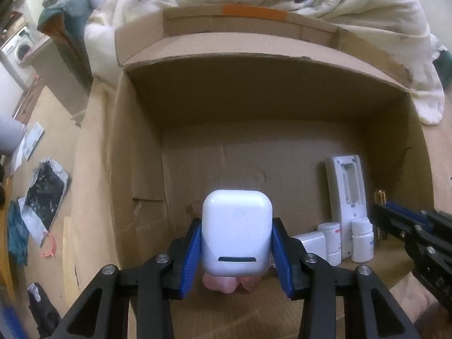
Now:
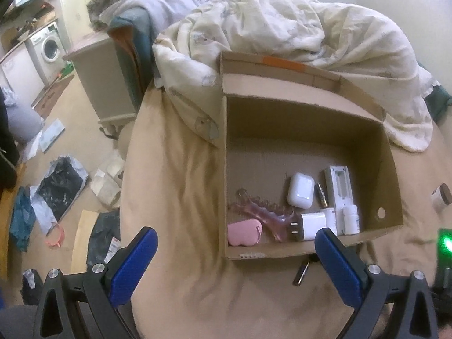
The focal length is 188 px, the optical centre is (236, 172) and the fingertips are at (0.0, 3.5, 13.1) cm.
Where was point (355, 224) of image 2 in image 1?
[368, 248]
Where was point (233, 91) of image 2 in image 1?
[140, 58]
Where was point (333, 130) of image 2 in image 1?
[334, 99]
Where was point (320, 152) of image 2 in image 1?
[316, 135]
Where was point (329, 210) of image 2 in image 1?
[331, 230]
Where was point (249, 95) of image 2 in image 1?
[164, 57]
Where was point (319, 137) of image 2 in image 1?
[315, 111]
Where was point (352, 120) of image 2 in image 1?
[361, 83]
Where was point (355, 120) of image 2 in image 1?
[366, 83]
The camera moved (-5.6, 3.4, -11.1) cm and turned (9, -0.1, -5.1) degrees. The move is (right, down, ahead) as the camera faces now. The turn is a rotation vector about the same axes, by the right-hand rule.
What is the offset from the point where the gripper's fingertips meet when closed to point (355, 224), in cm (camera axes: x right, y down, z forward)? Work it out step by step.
Match in image 1: (368, 248)
Lens distortion: too large to triangulate
Depth ≈ 24.9 cm
Right of the camera ≈ 19.0 cm
Down from the camera ≈ 8.3 cm
From the fingertips = (right, down, depth) - fingertips = (19.0, 8.3, 24.9) - (0.0, 3.5, 13.1) = (19.0, 4.8, 11.8) cm
Between the fingers? no
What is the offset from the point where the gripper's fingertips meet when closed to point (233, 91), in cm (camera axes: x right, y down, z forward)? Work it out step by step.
Match in image 1: (140, 58)
Lens distortion: too large to triangulate
Depth ≈ 22.5 cm
Right of the camera ≈ -0.4 cm
Down from the camera ≈ -10.4 cm
From the fingertips = (right, down, depth) - fingertips = (-0.4, -10.4, 22.5) - (0.0, 3.5, 13.1) = (-0.4, -13.9, 9.4) cm
Between the fingers? no
